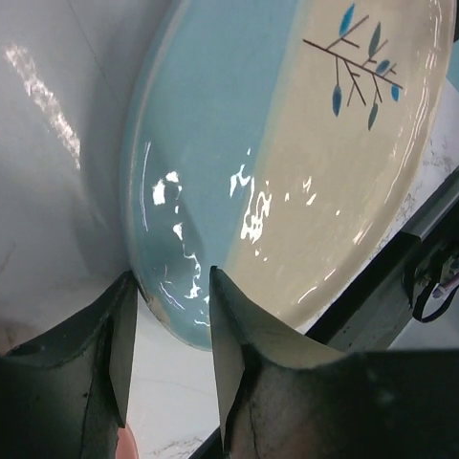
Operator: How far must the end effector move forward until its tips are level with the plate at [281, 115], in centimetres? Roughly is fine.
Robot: 6 centimetres
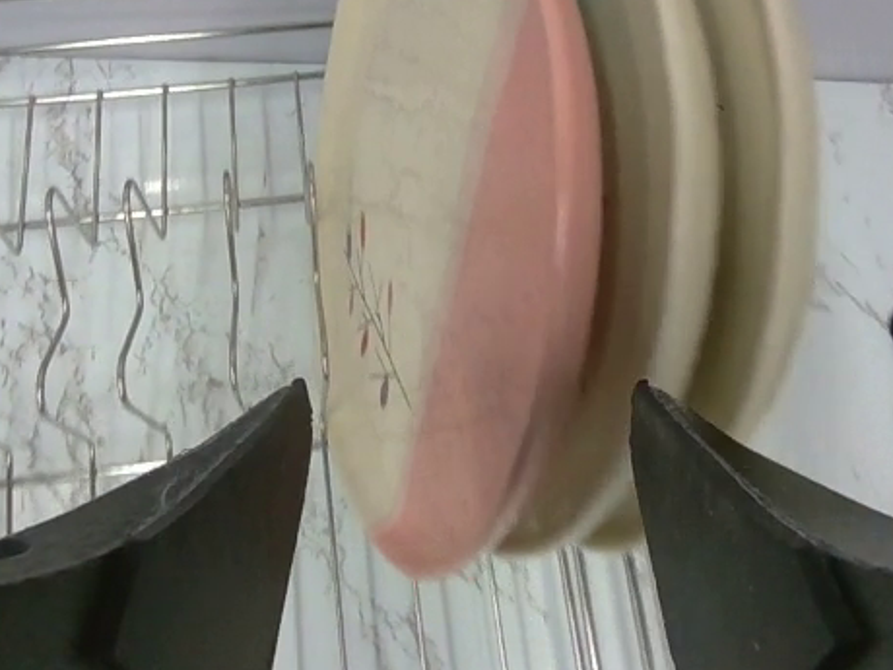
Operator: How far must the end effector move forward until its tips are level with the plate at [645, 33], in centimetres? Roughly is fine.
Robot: 6 centimetres
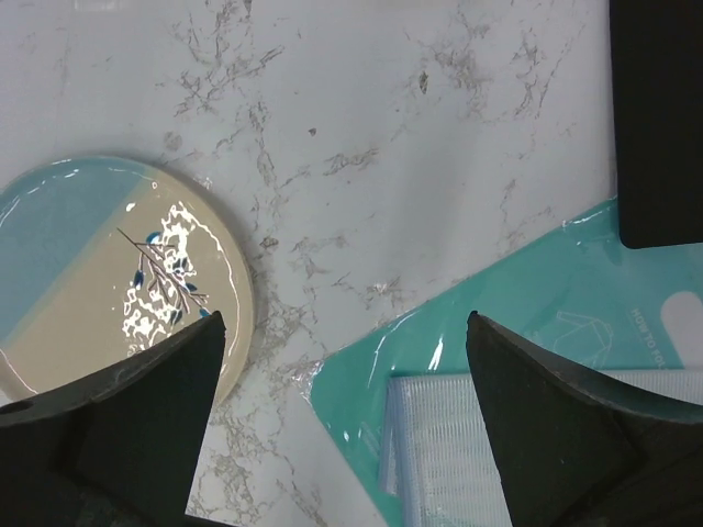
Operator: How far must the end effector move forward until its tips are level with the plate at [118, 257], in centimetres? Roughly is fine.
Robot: 12 centimetres
